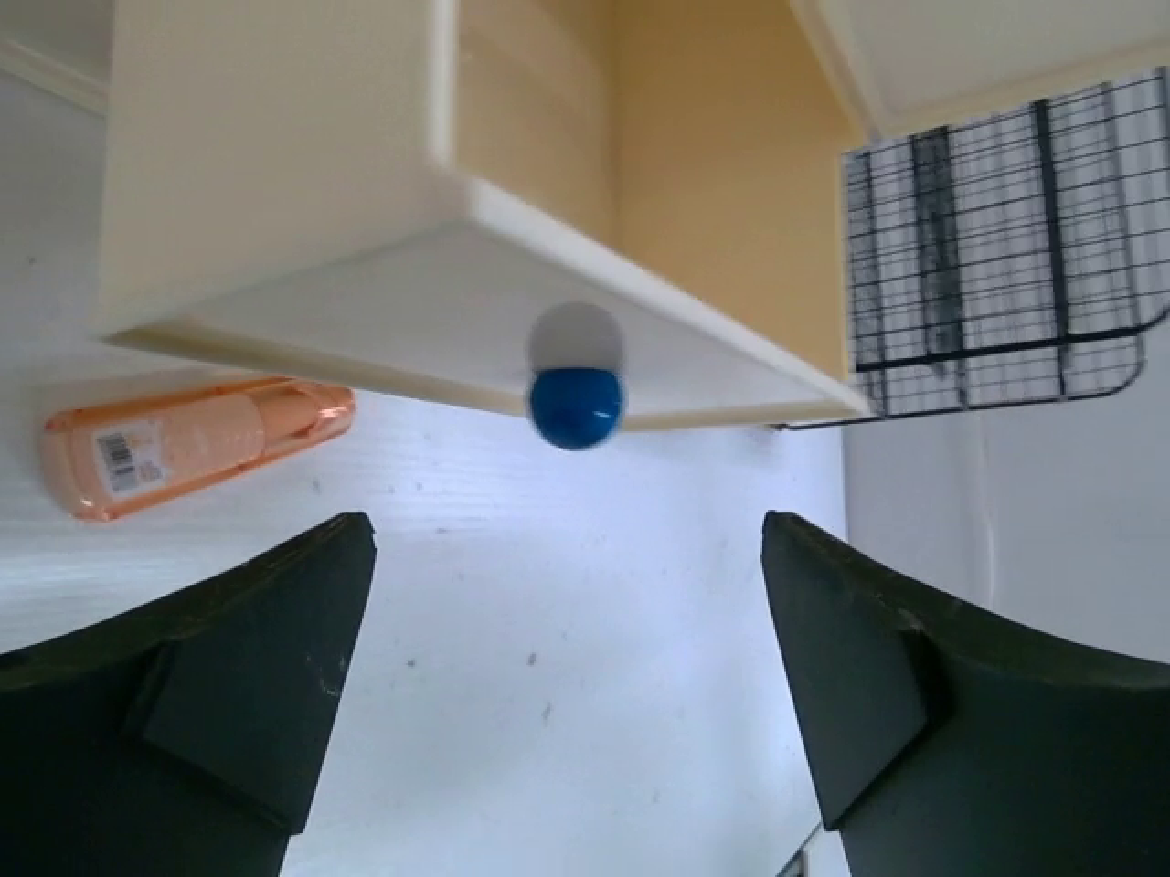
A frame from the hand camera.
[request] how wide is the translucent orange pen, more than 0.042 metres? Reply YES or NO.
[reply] NO.
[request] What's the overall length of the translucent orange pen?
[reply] Around 0.082 metres.
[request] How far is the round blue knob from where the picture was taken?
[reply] Around 0.135 metres.
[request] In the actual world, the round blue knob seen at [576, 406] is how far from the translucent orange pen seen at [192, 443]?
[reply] Around 0.109 metres.
